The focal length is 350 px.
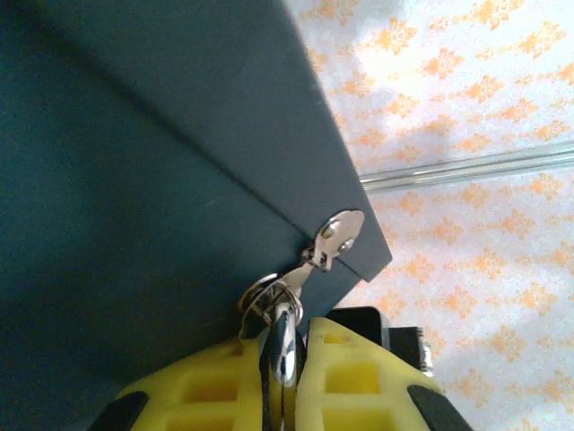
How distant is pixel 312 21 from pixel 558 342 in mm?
630

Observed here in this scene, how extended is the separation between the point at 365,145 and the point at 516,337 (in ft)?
1.42

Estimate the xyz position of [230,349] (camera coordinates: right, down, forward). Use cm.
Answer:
(-1.1, 2.9, 7.6)

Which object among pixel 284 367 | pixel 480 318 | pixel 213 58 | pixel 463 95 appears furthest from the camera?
pixel 480 318

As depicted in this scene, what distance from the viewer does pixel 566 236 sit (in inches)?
24.74

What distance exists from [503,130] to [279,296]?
2.351 ft

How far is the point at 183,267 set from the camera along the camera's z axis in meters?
0.06

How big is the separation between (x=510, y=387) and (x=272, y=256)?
0.68 metres

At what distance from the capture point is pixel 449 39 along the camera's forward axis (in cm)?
48.1

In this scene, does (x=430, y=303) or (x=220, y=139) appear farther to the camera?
(x=430, y=303)

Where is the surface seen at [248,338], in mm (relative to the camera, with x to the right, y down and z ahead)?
(-8, 28, 81)

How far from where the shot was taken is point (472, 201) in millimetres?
713

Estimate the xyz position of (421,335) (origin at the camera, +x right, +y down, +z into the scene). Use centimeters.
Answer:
(7.8, 6.7, 19.8)

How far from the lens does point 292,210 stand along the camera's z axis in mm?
71

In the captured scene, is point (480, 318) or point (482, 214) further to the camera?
point (482, 214)

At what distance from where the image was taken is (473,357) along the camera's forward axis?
0.61 m

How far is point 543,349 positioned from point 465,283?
0.15 metres

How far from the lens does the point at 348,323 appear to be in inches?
7.97

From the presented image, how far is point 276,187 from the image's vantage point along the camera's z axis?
0.06 metres

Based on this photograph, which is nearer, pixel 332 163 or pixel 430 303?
pixel 332 163

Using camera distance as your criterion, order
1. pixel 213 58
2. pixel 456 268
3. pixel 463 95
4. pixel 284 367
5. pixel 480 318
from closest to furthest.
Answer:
pixel 213 58, pixel 284 367, pixel 463 95, pixel 480 318, pixel 456 268

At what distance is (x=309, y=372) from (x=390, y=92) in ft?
1.91

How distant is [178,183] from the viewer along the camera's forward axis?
2.01 inches
